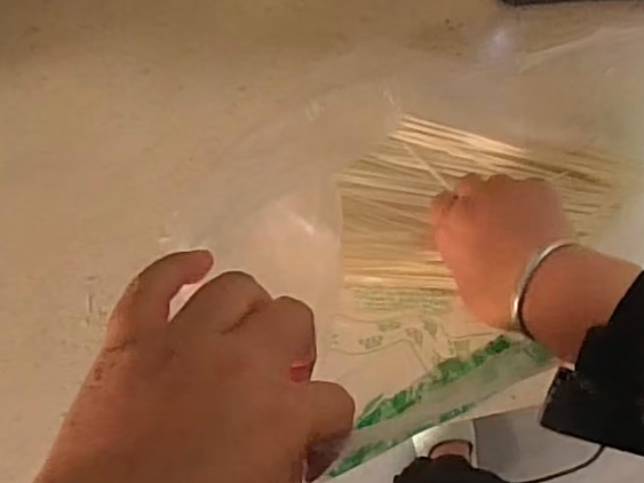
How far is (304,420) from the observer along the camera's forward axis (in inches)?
8.74

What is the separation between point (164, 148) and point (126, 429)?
32.1cm

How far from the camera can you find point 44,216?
50.9 centimetres

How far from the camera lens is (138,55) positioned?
51.7 cm

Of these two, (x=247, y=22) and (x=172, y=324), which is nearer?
(x=172, y=324)

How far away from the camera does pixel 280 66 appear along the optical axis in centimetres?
51.2

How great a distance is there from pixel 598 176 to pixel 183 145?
11.22 inches

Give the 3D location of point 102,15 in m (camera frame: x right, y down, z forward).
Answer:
(-0.145, -0.152, 0.525)

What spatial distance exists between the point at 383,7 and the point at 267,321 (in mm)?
337

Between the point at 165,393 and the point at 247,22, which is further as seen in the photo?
the point at 247,22

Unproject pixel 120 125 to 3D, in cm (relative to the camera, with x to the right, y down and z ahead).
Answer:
(-13.2, -7.6, 51.1)

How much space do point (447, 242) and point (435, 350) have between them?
0.070m

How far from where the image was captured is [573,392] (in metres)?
0.356

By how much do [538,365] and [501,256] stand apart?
67mm

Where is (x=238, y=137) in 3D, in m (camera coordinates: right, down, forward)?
(-0.054, -0.070, 0.506)

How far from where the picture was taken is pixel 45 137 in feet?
1.686

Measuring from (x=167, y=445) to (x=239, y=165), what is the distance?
0.317 m

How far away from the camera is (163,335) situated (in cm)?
23.6

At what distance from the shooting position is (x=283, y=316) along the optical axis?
0.253 m

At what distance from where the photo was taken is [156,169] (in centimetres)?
50.5

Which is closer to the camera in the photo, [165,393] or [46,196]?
[165,393]
